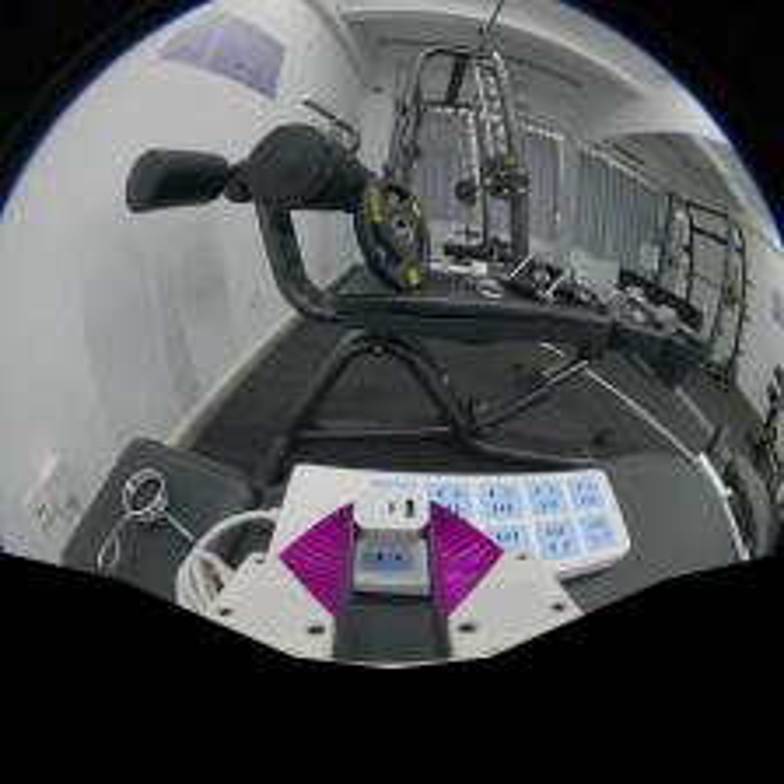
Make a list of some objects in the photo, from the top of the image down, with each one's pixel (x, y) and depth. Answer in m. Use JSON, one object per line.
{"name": "gray curtain", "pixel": [442, 166], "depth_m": 3.221}
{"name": "black weight plate", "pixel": [502, 176], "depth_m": 1.437}
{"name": "black weight plate", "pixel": [467, 190], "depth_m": 2.635}
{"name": "black weight plate", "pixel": [390, 225], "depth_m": 0.549}
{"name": "black weight bench", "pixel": [453, 250], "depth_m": 2.347}
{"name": "dumbbell", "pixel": [582, 288], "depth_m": 0.686}
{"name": "black weight bench", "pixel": [390, 306], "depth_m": 0.577}
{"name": "white power strip", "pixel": [572, 523], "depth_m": 0.206}

